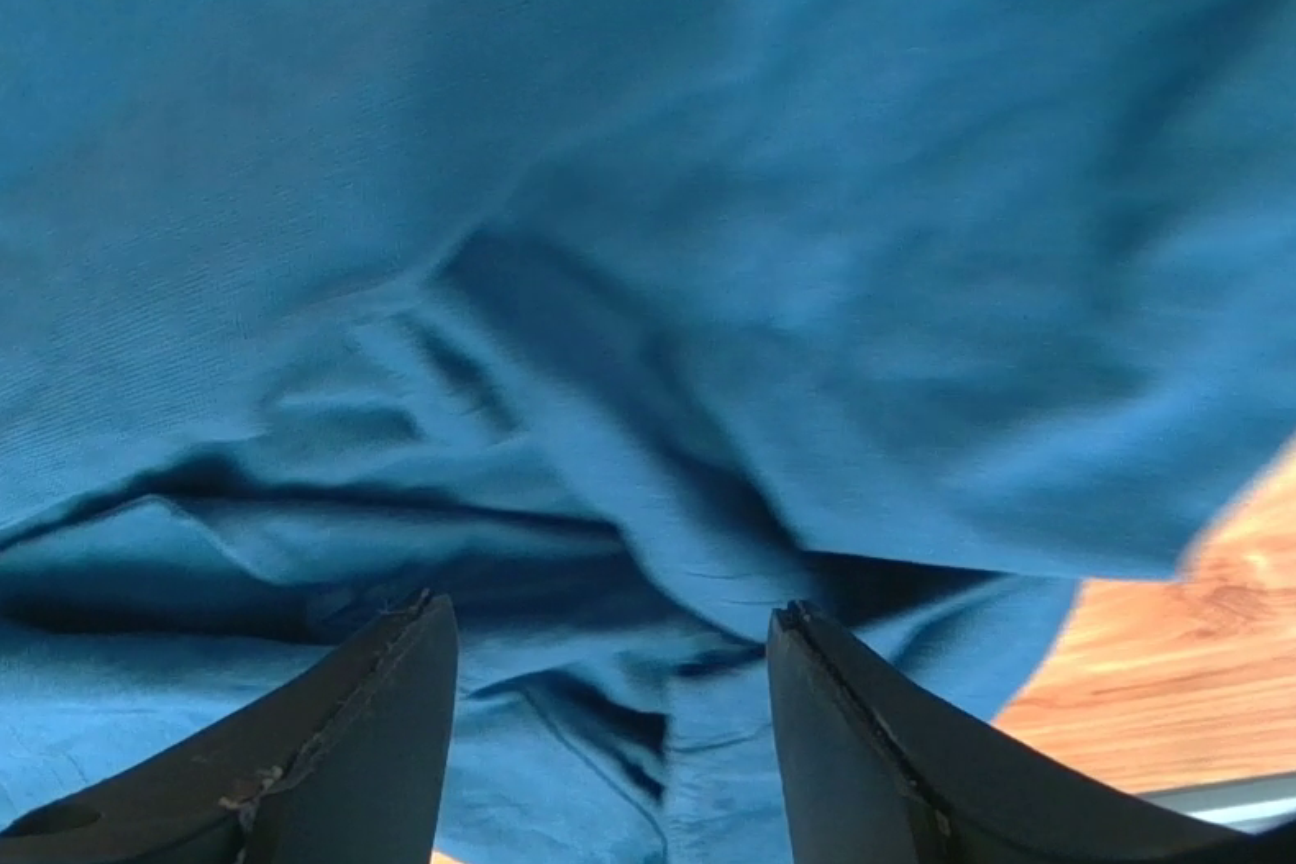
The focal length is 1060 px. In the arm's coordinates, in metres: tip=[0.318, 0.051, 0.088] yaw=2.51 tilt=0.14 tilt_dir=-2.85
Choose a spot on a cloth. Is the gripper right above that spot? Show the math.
Cloth: at (225, 266)
Going straight down, the gripper lands at: (582, 384)
Error right in the image ≈ -0.059 m
Error up in the image ≈ 0.020 m
Image right, in the arm's axes = (cos(yaw), sin(yaw)) = (cos(2.51), sin(2.51)) = (-0.807, 0.590)
Image up, in the arm's axes = (-sin(yaw), cos(yaw)) = (-0.590, -0.807)
Move = error right * image right + error up * image up = -0.059 * (-0.807, 0.590) + 0.020 * (-0.590, -0.807) = (0.036, -0.051) m
Goal = tip + move = (0.318, 0.051) + (0.036, -0.051) = (0.354, 0.000) m
Length of the move = sqrt(0.036^2 + (-0.051)^2) = 0.062 m
Lined up (within 0.02 m)? 0.062 >= 0.02, so no
